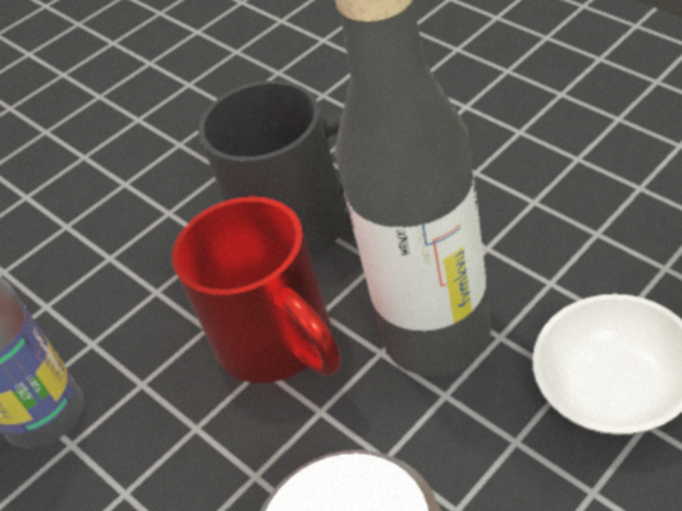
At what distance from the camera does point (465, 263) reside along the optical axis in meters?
0.464

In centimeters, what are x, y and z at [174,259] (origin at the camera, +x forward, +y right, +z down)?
(50.3, -8.2, 0.2)

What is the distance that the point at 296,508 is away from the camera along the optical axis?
34.5 cm

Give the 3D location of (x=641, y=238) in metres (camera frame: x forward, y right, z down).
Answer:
(0.553, 0.173, -0.010)

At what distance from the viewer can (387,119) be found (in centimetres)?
40.2

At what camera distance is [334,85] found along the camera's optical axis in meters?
0.696

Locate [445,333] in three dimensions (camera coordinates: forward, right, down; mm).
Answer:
(492, 52, 39)

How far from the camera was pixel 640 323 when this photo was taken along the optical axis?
1.636ft

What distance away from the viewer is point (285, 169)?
538 mm

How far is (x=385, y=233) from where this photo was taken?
44.0cm

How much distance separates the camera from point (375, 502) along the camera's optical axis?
0.341 m

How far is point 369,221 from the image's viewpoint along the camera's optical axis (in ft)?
1.444
